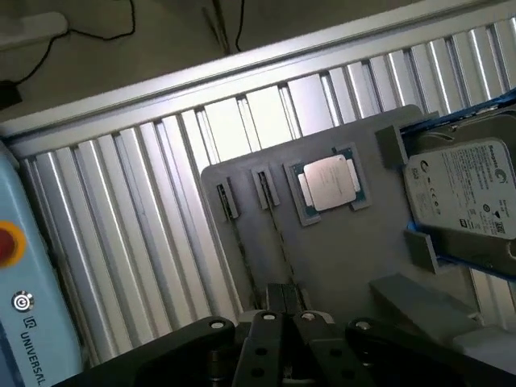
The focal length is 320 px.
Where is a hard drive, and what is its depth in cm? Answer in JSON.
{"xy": [459, 169], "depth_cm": 20.4}
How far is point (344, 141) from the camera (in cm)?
28.5
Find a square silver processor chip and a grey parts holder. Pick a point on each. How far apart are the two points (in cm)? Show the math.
Square silver processor chip: at (328, 177), depth: about 27.2 cm
Grey parts holder: at (330, 254), depth: about 28.8 cm
Difference in the image plane: about 6.9 cm
Depth difference = 28.8 - 27.2 = 1.6 cm
Distance = sqrt(difference in the image plane^2 + depth difference^2) = sqrt(6.9^2 + 1.6^2) = 7.1 cm
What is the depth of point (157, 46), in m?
1.106
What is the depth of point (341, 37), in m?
0.287
